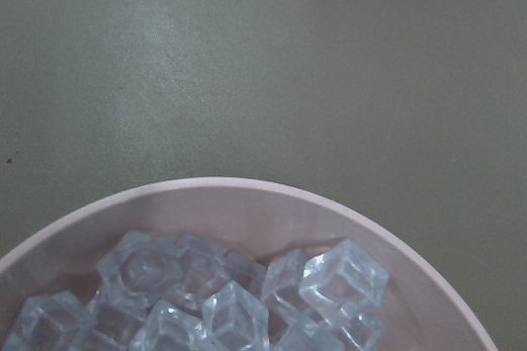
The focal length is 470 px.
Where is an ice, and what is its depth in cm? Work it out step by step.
Position in the image: (344, 282)
Edge pixels: (316, 311), (370, 256)
Size in the image = √((370 - 316)² + (311 - 256)²) = 77 px
True size ≈ 2.9 cm
Depth = focal length × true size / size in the image = 470 × 2.9 / 77 = 17.7 cm
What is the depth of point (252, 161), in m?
0.275
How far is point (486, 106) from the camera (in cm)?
31.7
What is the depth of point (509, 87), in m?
0.326
